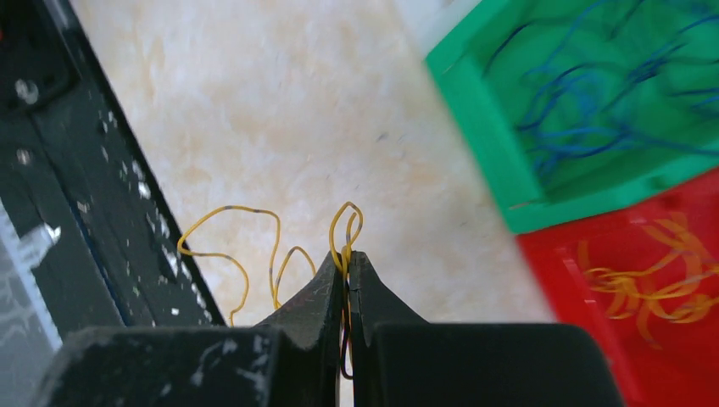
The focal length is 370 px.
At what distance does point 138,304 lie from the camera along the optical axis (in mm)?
276

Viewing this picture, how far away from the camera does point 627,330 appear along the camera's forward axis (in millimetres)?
227

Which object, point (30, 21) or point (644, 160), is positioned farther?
point (30, 21)

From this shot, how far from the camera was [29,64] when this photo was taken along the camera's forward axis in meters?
0.280

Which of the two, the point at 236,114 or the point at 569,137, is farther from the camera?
the point at 236,114

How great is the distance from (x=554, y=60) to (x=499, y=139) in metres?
0.079

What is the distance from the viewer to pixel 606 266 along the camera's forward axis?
22.3 cm

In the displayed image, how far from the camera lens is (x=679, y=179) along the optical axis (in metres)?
0.161

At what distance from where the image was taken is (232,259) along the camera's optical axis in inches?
10.64

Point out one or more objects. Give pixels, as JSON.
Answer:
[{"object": "red bin", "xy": [576, 249]}]

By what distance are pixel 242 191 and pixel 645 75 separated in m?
0.272

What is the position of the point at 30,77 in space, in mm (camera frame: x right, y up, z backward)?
(-255, 99, -280)

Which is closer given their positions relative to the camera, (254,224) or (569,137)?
(569,137)

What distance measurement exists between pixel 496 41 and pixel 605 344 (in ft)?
0.605

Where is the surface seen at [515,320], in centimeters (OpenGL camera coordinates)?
(10.4, -7.7, -24.5)

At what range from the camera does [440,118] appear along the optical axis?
252mm

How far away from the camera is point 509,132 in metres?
0.203

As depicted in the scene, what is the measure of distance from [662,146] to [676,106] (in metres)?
0.052
